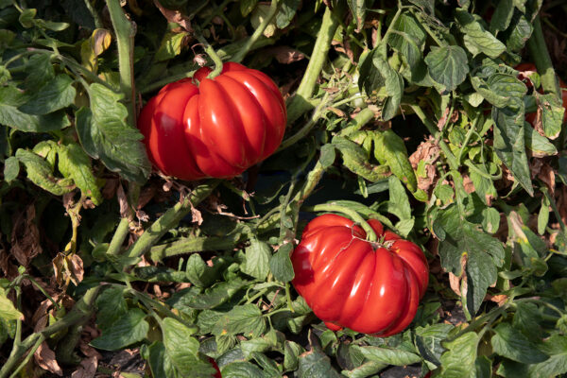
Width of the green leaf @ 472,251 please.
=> I'd say 4.4 cm.
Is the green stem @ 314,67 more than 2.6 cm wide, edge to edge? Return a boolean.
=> False
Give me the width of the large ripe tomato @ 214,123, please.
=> I'd estimate 9.7 cm.
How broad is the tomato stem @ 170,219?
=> Around 1.2 cm across.
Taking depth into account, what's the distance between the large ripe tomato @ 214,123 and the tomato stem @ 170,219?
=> Around 9.7 cm.
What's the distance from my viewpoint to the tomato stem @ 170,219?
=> About 66.7 cm.
